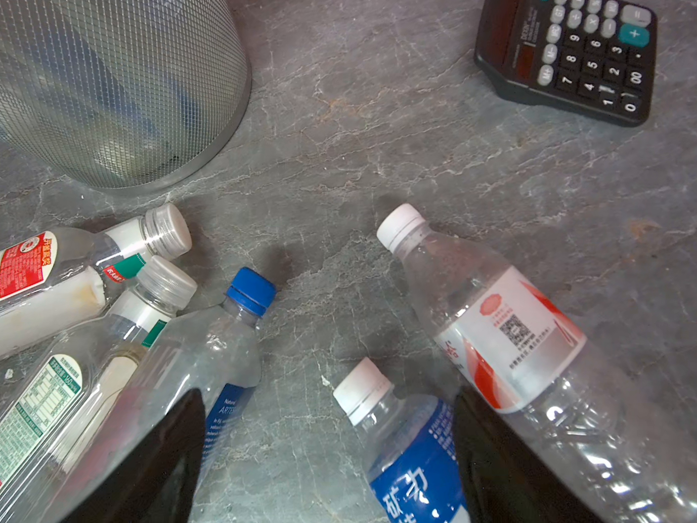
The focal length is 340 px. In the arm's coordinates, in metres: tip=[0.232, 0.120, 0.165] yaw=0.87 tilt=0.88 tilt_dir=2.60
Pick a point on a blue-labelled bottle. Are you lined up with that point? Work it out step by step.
Blue-labelled bottle: pixel (402, 428)
Going straight down, the gripper lands at: (356, 386)
Offset right in the picture ≈ 0.025 m
Offset up in the picture ≈ -0.018 m
Picture right, in the arm's axes = (cos(yaw), sin(yaw)) = (cos(0.87), sin(0.87)) = (0.645, 0.764)
Picture up, in the arm's axes = (-sin(yaw), cos(yaw)) = (-0.764, 0.645)
Move = offset right × picture right + offset up × picture up = 0.025 × (0.645, 0.764) + (-0.018) × (-0.764, 0.645) = (0.030, 0.007) m
Goal = tip + move = (0.232, 0.120) + (0.030, 0.007) = (0.262, 0.127) m
Distance to move = √(0.030² + 0.007²) = 0.031 m
Lined up (within 0.02 m)? 0.031 ≥ 0.02, so no
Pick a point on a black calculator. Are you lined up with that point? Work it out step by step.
Black calculator: pixel (564, 44)
Going straight down, the gripper lands at: (356, 386)
Offset right in the picture ≈ 0.182 m
Offset up in the picture ≈ 0.241 m
Picture right, in the arm's axes = (cos(yaw), sin(yaw)) = (cos(0.87), sin(0.87)) = (0.645, 0.764)
Picture up, in the arm's axes = (-sin(yaw), cos(yaw)) = (-0.764, 0.645)
Move = offset right × picture right + offset up × picture up = 0.182 × (0.645, 0.764) + 0.241 × (-0.764, 0.645) = (-0.067, 0.294) m
Goal = tip + move = (0.232, 0.120) + (-0.067, 0.294) = (0.165, 0.414) m
Distance to move = √((-0.067)² + 0.294²) = 0.302 m
Lined up (within 0.02 m)? 0.302 ≥ 0.02, so no
